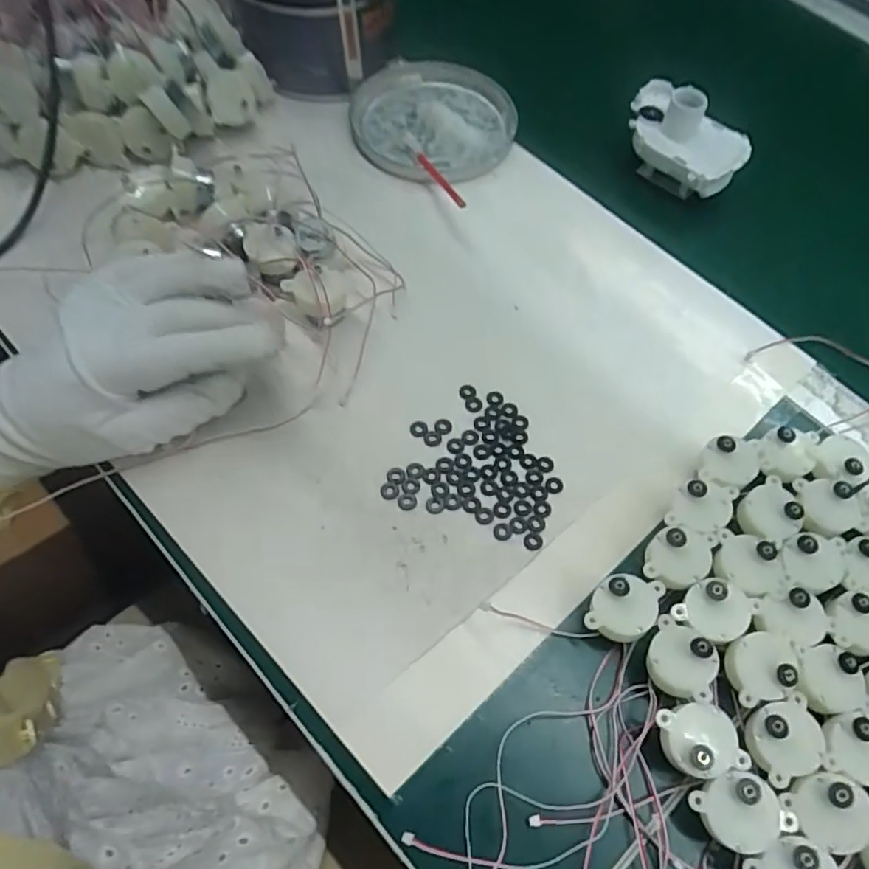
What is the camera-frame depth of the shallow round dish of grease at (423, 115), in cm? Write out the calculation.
Edges: (349, 120), (518, 120)
Actual size parallel to the image plane ≈ 13.5 cm
Size in pixels = 518 − 349 = 169 px
Focal length ≈ 580 px
Distance from the camera = focal length × actual size / size in pixels = 580 × 13.5 / 169 = 46.3 cm
